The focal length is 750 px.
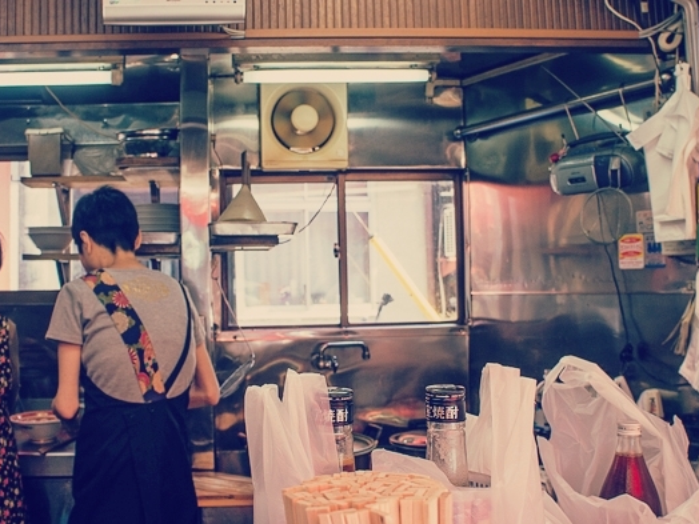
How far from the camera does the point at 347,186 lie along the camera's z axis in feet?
16.3

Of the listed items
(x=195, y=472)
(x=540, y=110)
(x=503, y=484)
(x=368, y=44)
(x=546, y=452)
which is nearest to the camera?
(x=503, y=484)

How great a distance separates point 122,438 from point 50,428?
0.98 metres

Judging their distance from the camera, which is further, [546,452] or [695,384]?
[695,384]

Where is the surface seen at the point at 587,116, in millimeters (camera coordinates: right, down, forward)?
(1277, -780, 3993)

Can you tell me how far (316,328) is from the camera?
478 cm

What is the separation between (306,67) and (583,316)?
1989 millimetres

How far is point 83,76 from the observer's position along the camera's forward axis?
11.9 ft

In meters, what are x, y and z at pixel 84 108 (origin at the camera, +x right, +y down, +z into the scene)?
(-1.66, -0.96, 4.76)

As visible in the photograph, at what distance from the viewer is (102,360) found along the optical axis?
8.16 feet

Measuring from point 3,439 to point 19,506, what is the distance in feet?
0.84

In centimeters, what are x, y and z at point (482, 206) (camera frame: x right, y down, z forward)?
(86, -36, 482)

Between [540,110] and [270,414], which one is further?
[540,110]

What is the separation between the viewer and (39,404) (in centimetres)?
448

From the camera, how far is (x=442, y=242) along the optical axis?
5.00 m

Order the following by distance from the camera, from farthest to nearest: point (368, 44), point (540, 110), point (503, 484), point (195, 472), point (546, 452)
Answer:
point (540, 110) → point (195, 472) → point (368, 44) → point (546, 452) → point (503, 484)

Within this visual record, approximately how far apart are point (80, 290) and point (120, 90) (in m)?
2.39

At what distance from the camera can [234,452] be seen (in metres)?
4.18

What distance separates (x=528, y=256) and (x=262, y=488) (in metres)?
3.24

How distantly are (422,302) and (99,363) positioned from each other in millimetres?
2844

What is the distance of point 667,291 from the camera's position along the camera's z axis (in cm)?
354

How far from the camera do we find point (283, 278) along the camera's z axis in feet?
16.5

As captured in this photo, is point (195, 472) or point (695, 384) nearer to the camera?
point (695, 384)
